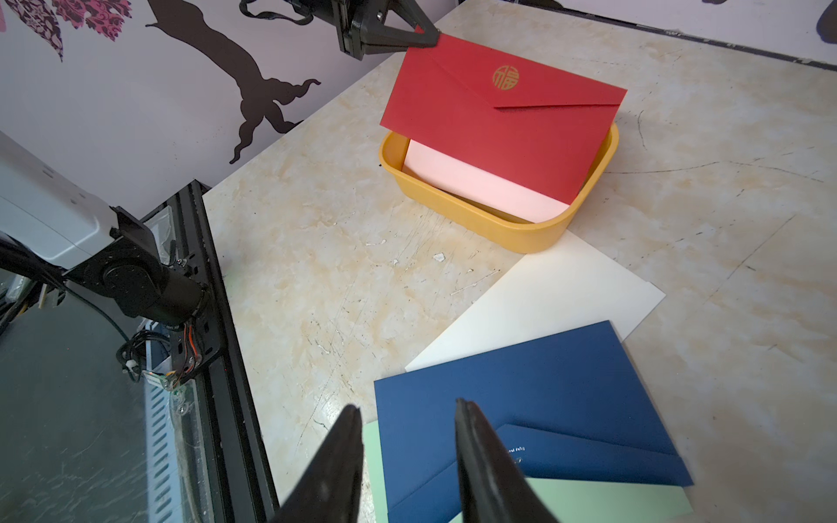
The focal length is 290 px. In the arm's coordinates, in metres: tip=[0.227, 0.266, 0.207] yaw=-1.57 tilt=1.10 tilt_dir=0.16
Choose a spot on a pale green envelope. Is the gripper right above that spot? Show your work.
Pale green envelope: pixel (588, 498)
Where the gripper would land: (475, 451)
Error right in the image: about 0.078 m
Error up in the image: about -0.027 m
Image right, in the arm's axes = (cos(yaw), sin(yaw)) = (cos(-1.57), sin(-1.57)) = (0.001, -1.000)
Image up, in the arm's axes = (-sin(yaw), cos(yaw)) = (1.000, 0.001)
Move = error right * image right + error up * image up = 0.078 * (0.001, -1.000) + (-0.027) * (1.000, 0.001) = (-0.027, -0.078) m
New position = tip + move = (0.227, 0.266) + (-0.027, -0.078) = (0.200, 0.188) m
Length of the move = sqrt((-0.027)^2 + (-0.078)^2) = 0.083 m
Lined up (within 0.02 m)? 0.083 >= 0.02, so no
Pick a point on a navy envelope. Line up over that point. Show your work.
Navy envelope: pixel (520, 375)
Where the gripper would land: (475, 451)
Error right in the image: about 0.047 m
Error up in the image: about 0.053 m
Image right, in the arm's axes = (cos(yaw), sin(yaw)) = (cos(-1.57), sin(-1.57)) = (0.001, -1.000)
Image up, in the arm's axes = (-sin(yaw), cos(yaw)) = (1.000, 0.001)
Move = error right * image right + error up * image up = 0.047 * (0.001, -1.000) + 0.053 * (1.000, 0.001) = (0.053, -0.047) m
New position = tip + move = (0.227, 0.266) + (0.053, -0.047) = (0.280, 0.219) m
Length of the move = sqrt(0.053^2 + (-0.047)^2) = 0.071 m
Lined up already (within 0.02 m)? 0.071 >= 0.02, so no
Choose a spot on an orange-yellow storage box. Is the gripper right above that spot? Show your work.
Orange-yellow storage box: pixel (497, 227)
Where the gripper would land: (475, 451)
Error right in the image: about 0.047 m
Error up in the image: about 0.166 m
Image right, in the arm's axes = (cos(yaw), sin(yaw)) = (cos(-1.57), sin(-1.57)) = (0.001, -1.000)
Image up, in the arm's axes = (-sin(yaw), cos(yaw)) = (1.000, 0.001)
Move = error right * image right + error up * image up = 0.047 * (0.001, -1.000) + 0.166 * (1.000, 0.001) = (0.166, -0.047) m
New position = tip + move = (0.227, 0.266) + (0.166, -0.047) = (0.393, 0.219) m
Length of the move = sqrt(0.166^2 + (-0.047)^2) = 0.173 m
Lined up (within 0.02 m)? 0.173 >= 0.02, so no
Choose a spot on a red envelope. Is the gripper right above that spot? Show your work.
Red envelope: pixel (497, 122)
Where the gripper would land: (475, 451)
Error right in the image: about 0.064 m
Error up in the image: about 0.264 m
Image right, in the arm's axes = (cos(yaw), sin(yaw)) = (cos(-1.57), sin(-1.57)) = (0.001, -1.000)
Image up, in the arm's axes = (-sin(yaw), cos(yaw)) = (1.000, 0.001)
Move = error right * image right + error up * image up = 0.064 * (0.001, -1.000) + 0.264 * (1.000, 0.001) = (0.264, -0.064) m
New position = tip + move = (0.227, 0.266) + (0.264, -0.064) = (0.491, 0.202) m
Length of the move = sqrt(0.264^2 + (-0.064)^2) = 0.272 m
Lined up (within 0.02 m)? 0.272 >= 0.02, so no
